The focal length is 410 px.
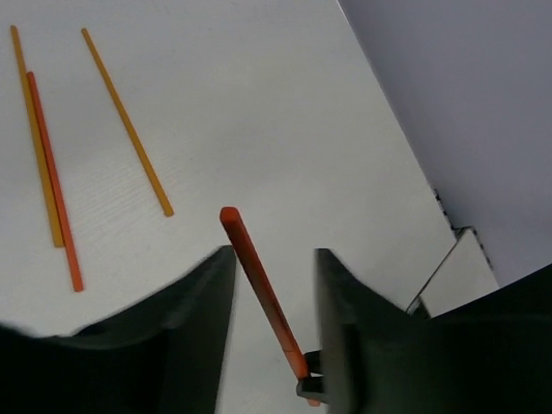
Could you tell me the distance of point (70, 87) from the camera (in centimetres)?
35.7

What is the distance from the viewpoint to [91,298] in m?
0.34

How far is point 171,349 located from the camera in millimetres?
75

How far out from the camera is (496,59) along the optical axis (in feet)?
1.70

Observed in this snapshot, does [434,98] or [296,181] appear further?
[434,98]

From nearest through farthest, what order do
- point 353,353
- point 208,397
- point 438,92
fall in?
point 353,353, point 208,397, point 438,92

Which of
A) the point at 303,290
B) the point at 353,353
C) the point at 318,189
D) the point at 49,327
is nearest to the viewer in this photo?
the point at 353,353

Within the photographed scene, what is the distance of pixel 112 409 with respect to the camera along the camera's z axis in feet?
0.19

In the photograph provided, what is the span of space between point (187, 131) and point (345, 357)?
0.37 metres

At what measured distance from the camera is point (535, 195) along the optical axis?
570mm

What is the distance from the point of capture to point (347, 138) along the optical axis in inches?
21.25

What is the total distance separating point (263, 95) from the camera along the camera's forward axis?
0.47 meters

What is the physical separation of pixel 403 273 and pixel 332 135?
0.22 metres

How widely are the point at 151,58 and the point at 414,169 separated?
0.40m

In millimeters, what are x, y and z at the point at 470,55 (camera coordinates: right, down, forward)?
(263, -205, 534)

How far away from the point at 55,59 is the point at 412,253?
0.49 metres

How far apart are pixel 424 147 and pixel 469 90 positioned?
0.12 metres

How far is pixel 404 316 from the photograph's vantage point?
8.3 cm

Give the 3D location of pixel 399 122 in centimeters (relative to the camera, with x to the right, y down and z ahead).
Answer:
(18.8, -12.8, 61.0)

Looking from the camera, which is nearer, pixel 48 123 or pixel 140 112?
pixel 48 123

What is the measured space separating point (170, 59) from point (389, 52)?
35.3 cm

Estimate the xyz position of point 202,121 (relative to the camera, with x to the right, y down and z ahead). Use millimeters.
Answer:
(-76, -89, 423)

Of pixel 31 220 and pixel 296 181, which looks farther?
pixel 296 181
